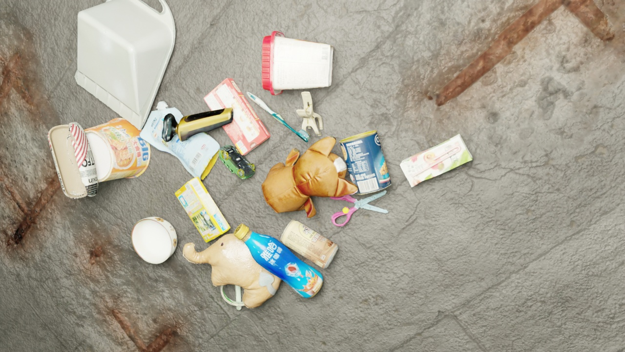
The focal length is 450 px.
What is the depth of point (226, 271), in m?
0.956
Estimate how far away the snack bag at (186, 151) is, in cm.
101.8
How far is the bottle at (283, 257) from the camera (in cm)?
94.9
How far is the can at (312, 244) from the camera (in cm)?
95.8
